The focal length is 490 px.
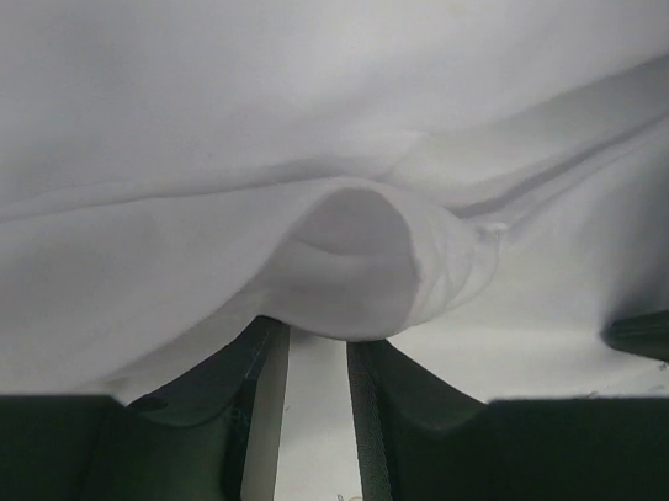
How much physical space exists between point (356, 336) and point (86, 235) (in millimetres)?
79

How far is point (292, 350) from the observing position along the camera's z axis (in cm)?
16.0

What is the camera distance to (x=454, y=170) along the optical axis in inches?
5.68

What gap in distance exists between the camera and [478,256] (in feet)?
0.521

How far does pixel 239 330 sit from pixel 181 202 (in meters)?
0.046

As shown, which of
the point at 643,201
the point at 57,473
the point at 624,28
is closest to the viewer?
the point at 57,473

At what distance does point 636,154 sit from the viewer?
155 millimetres

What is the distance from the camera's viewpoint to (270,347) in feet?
0.352

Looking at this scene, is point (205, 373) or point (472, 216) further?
point (472, 216)

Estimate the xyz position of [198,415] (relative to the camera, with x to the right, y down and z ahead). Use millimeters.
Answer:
(-19, 23, 66)

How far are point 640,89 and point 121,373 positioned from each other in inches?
7.11

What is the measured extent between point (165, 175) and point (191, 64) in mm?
29

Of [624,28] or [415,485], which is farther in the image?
[624,28]

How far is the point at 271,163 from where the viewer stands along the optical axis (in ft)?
0.432

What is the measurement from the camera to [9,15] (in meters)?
0.105

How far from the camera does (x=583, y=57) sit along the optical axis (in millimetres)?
137

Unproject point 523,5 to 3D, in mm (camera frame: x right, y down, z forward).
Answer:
(49, -64, 127)

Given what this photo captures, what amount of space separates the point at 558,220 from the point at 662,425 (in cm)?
13.9

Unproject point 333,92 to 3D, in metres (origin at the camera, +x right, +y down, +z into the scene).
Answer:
(0.000, -0.041, 0.127)

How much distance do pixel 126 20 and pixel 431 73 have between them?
0.253 feet

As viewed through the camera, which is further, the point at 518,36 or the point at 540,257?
the point at 540,257

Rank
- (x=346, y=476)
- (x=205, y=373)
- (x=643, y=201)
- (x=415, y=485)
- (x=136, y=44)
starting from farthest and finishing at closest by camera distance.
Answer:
(x=346, y=476) → (x=643, y=201) → (x=136, y=44) → (x=205, y=373) → (x=415, y=485)

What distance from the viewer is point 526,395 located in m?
0.196
